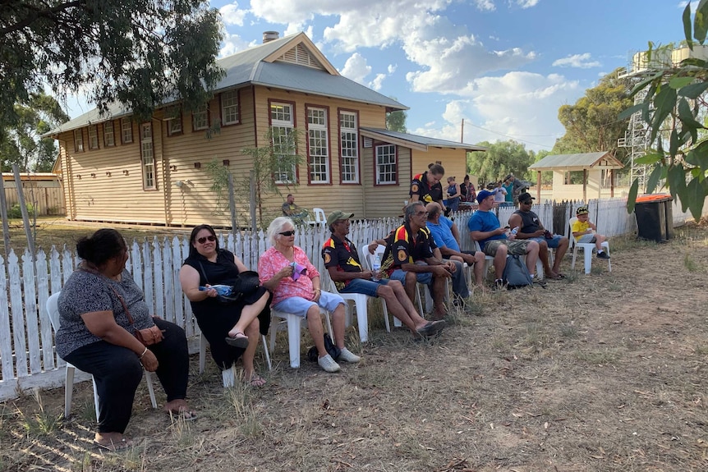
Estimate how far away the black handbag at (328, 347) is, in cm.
429.3
